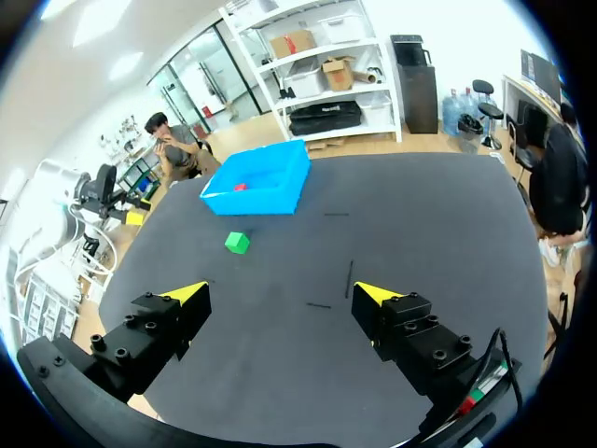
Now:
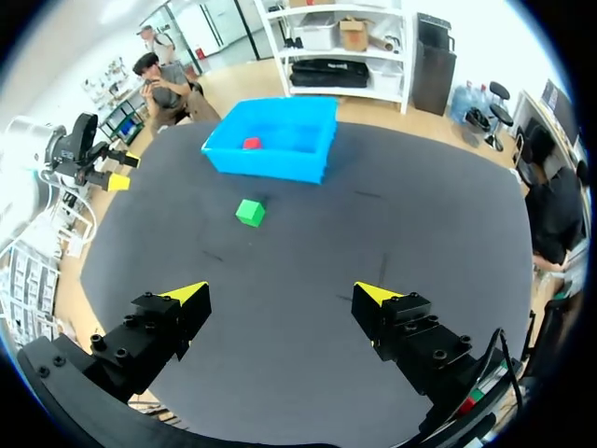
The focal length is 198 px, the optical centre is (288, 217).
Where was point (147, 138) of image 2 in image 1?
[162, 193]
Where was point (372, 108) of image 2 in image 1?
[370, 143]
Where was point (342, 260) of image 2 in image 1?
[313, 273]
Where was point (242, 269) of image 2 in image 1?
[230, 289]
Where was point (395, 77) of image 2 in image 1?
[384, 107]
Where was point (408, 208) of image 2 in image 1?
[376, 217]
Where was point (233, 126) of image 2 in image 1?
[227, 174]
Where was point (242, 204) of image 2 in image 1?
[230, 236]
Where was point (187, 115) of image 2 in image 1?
[199, 172]
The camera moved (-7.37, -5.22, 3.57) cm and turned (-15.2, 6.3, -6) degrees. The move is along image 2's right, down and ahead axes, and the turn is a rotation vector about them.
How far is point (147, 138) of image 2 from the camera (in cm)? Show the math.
In image 1: (162, 193)
Lens distortion: too large to triangulate
Depth ≈ 240.4 cm
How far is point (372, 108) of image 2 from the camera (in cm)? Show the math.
In image 1: (370, 143)
Lens distortion: too large to triangulate
Depth ≈ 143.8 cm
